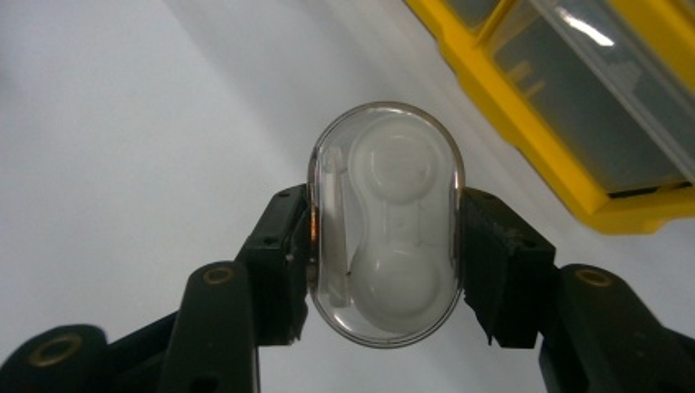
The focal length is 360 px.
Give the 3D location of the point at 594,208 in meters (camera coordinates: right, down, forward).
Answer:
(0.142, 0.007, 0.203)

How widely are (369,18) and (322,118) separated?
0.261 ft

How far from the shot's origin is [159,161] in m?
0.233

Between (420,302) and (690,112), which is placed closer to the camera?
(420,302)

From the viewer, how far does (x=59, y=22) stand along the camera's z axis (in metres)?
0.247

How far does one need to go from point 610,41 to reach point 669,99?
3.0 cm

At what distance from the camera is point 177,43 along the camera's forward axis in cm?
24.5

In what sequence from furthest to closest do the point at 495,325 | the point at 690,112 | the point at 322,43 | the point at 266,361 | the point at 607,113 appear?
the point at 322,43, the point at 266,361, the point at 607,113, the point at 690,112, the point at 495,325

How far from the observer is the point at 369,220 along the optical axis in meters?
0.078

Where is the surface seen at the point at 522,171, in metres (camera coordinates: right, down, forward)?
(0.114, -0.016, 0.231)

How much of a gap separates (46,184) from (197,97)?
0.113m

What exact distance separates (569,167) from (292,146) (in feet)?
0.553

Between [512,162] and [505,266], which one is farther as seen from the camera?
[512,162]

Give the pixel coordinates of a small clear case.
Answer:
(386, 225)

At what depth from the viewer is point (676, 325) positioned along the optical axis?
21.7 cm

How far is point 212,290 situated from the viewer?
0.063m

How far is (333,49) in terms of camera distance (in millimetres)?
244

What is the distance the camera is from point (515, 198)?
0.750 ft
